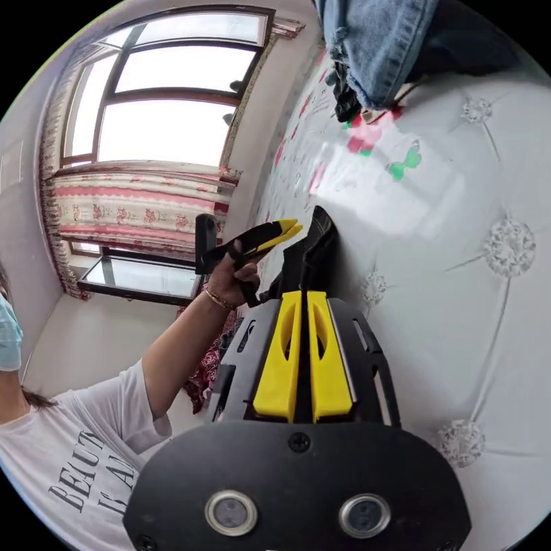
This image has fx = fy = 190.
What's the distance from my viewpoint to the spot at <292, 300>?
111 mm
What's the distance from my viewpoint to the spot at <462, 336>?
82 mm
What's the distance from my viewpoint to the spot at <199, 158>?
1645 mm
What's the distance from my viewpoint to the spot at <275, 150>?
1378 mm
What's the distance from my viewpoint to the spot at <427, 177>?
131 mm
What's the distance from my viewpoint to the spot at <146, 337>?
1853 mm
